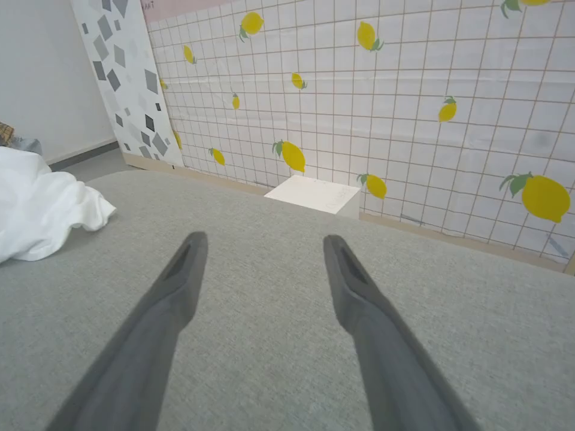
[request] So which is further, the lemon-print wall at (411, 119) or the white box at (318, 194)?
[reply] I'd go with the white box.
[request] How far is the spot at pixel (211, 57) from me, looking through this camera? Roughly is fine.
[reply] Its depth is about 90 centimeters.
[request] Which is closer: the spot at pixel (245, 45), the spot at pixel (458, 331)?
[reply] The spot at pixel (458, 331) is nearer.
